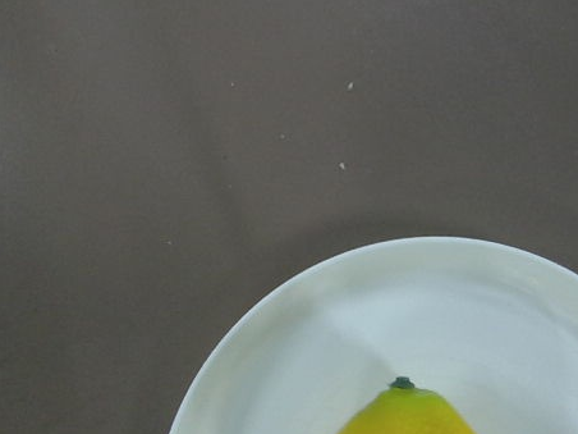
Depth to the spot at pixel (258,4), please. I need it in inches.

I'd say 8.8 inches.

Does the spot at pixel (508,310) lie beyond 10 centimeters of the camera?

Yes.

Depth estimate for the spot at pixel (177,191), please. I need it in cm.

The depth is 21.8 centimeters.

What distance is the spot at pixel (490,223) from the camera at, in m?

0.210 meters, roughly.

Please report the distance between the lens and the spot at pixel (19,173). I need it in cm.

Somewhere near 22.2 centimeters.

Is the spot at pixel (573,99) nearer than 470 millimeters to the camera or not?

Yes.

